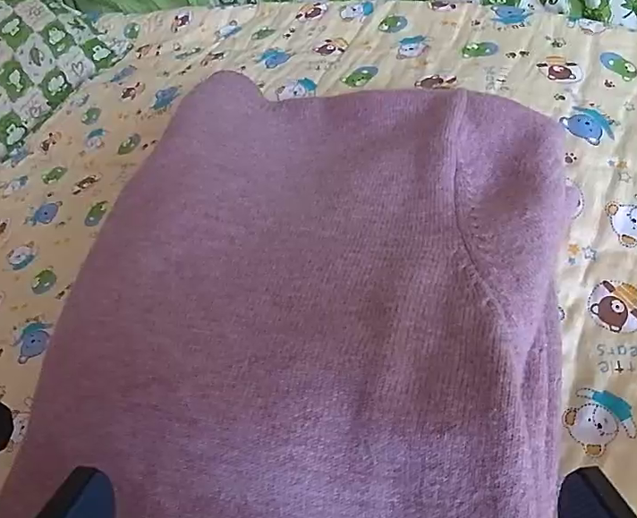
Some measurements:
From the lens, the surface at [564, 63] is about 352 millimeters away.
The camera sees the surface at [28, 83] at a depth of 568 millimeters.
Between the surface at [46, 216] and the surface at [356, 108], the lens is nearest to the surface at [356, 108].
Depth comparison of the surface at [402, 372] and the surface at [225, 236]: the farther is the surface at [225, 236].
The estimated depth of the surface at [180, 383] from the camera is 187 millimeters.
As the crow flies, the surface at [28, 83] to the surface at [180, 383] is 545 millimeters.
